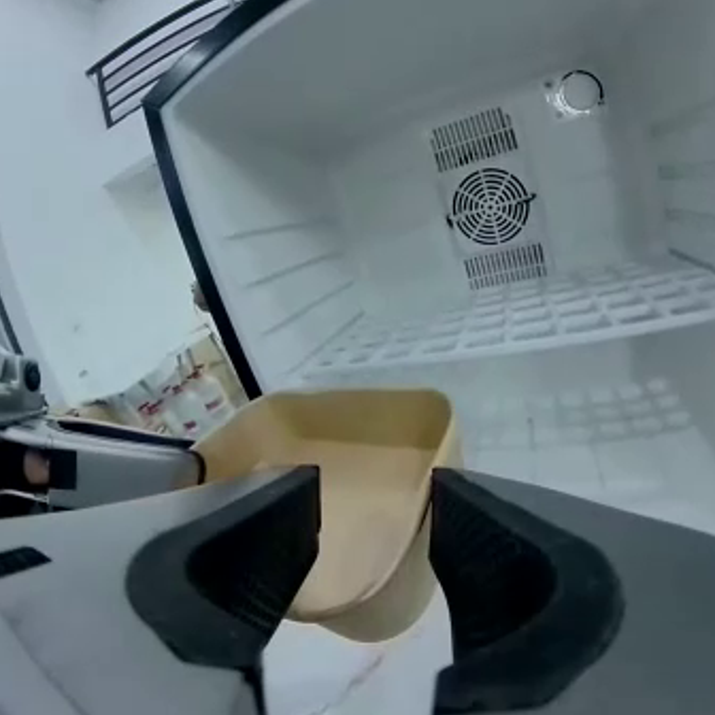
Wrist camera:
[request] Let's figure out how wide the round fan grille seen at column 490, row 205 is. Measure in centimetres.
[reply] 8.0 cm.
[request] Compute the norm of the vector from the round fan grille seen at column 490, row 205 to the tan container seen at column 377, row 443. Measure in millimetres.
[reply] 261 mm.
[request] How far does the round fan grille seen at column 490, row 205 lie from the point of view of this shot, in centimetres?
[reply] 31.6 cm.
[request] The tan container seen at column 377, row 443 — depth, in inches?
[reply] 6.9 in.
